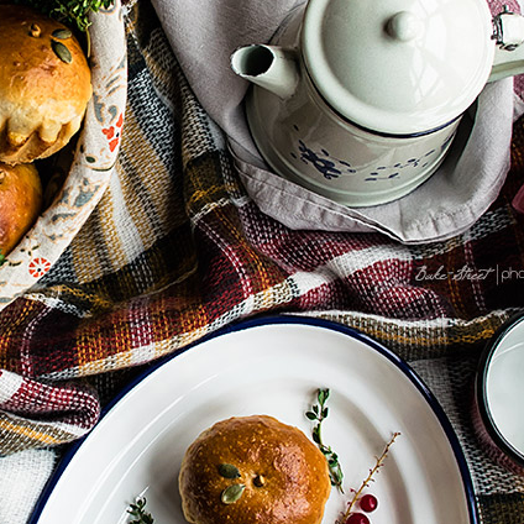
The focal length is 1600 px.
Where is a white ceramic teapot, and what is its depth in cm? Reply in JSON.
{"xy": [383, 72], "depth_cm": 66.5}
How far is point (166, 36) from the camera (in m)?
0.777
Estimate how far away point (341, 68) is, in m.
0.671
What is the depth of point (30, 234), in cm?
68.3
